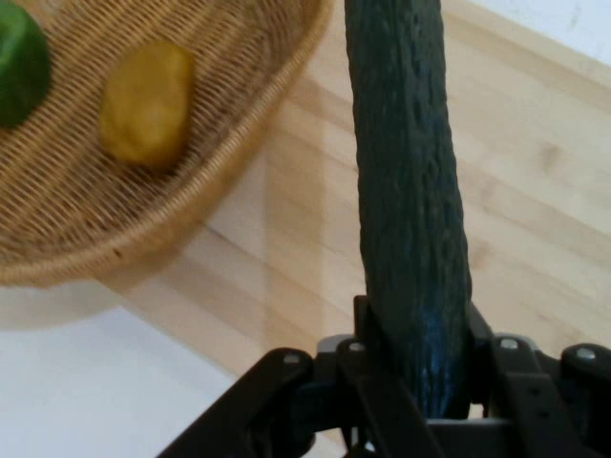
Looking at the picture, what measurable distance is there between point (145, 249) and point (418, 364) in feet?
0.70

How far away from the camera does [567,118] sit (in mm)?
416

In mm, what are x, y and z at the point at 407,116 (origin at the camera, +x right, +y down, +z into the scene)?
(26, -28, 146)

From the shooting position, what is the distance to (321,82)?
0.43 meters

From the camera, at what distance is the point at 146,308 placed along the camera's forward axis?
38.1cm

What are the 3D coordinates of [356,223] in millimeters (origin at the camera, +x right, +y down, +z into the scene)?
(35, -3, 395)

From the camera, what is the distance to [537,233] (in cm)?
38.8

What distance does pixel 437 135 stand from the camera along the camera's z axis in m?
0.15

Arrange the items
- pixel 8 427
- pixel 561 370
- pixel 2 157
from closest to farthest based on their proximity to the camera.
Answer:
pixel 561 370 < pixel 8 427 < pixel 2 157

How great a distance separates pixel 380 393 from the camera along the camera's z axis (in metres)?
0.11

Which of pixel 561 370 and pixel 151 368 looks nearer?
pixel 561 370

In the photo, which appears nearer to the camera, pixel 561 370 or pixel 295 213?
pixel 561 370

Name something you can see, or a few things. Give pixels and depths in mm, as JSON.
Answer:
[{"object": "cucumber", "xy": [406, 191], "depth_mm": 145}, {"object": "yellow lemon-like fruit", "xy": [148, 103], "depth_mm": 359}, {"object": "wooden cutting board", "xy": [536, 191], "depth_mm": 398}, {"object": "pepper", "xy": [18, 61], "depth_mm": 363}, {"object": "basket", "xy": [67, 229], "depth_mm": 383}]

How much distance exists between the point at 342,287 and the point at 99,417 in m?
0.17

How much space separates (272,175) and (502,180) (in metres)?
0.16

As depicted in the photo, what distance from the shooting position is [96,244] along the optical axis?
298mm

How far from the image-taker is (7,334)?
37.8 centimetres

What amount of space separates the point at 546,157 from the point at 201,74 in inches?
9.99
